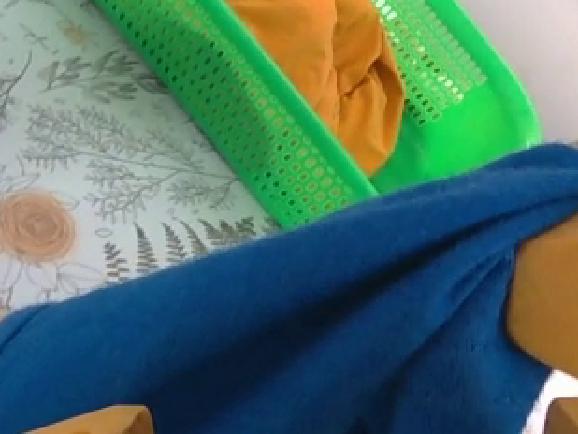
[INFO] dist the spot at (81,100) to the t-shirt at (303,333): 14.0 inches
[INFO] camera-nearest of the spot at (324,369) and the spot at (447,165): the spot at (324,369)
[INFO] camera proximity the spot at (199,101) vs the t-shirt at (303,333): the t-shirt at (303,333)
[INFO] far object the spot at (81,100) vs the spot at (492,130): the spot at (492,130)
